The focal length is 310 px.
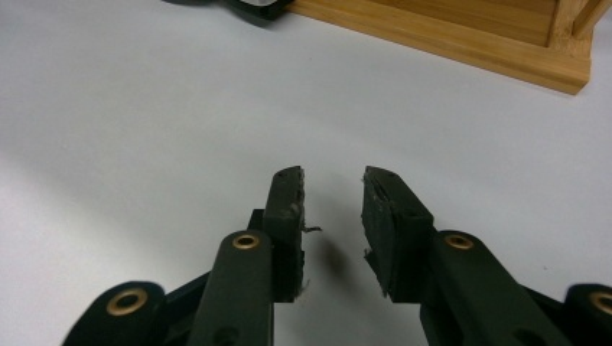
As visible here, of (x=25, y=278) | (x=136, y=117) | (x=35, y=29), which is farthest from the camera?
(x=35, y=29)

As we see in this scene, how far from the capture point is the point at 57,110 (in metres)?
0.170

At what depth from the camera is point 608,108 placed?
16.0 cm

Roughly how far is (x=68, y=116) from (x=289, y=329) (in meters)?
0.160

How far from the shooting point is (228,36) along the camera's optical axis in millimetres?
200

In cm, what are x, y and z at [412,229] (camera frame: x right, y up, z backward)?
(2.4, -1.3, -7.0)

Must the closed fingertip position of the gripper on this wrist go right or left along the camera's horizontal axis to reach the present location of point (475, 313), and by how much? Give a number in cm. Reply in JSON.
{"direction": "right", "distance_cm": 1.8}

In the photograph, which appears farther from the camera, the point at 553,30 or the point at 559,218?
the point at 553,30

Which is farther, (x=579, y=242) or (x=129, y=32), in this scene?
(x=129, y=32)

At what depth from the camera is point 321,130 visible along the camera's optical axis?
0.157 meters

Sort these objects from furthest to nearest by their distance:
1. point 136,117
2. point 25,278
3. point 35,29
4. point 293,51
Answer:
point 35,29 > point 293,51 > point 136,117 > point 25,278

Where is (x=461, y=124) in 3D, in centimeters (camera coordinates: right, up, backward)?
(7.8, 2.4, -15.6)

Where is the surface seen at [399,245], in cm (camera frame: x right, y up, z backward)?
(2.1, -1.7, -7.2)

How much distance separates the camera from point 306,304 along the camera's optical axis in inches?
4.48

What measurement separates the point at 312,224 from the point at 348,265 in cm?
2.2

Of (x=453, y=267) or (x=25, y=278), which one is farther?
(x=25, y=278)

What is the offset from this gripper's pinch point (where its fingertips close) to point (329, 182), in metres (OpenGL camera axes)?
(0.002, 0.002, -0.028)

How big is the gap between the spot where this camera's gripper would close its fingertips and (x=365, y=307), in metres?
0.044

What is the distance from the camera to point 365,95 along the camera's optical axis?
168 mm

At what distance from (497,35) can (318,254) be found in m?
0.170

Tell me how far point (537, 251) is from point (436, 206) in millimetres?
40

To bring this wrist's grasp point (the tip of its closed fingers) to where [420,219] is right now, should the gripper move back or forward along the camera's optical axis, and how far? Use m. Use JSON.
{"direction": "back", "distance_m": 0.043}

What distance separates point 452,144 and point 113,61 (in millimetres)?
200

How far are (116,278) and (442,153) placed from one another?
149 millimetres

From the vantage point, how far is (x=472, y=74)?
17.6 cm

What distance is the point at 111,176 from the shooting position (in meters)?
0.146

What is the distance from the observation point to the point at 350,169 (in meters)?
0.144
